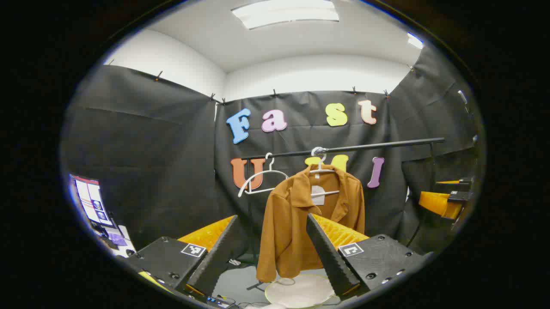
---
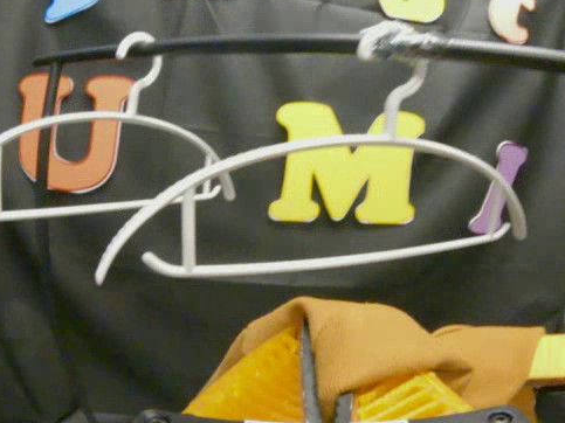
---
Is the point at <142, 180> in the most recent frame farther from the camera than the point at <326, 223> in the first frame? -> yes
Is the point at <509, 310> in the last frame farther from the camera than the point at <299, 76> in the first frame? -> no
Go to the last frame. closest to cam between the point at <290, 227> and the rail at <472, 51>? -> rail at <472, 51>
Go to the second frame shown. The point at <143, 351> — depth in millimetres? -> 862
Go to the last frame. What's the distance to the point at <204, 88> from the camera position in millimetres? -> 728
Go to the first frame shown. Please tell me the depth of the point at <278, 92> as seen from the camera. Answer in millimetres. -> 1132
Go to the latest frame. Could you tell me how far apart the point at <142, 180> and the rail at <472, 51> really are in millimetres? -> 690
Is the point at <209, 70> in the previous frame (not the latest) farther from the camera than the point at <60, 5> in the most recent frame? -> yes
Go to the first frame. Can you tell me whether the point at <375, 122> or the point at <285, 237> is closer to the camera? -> point at <285, 237>
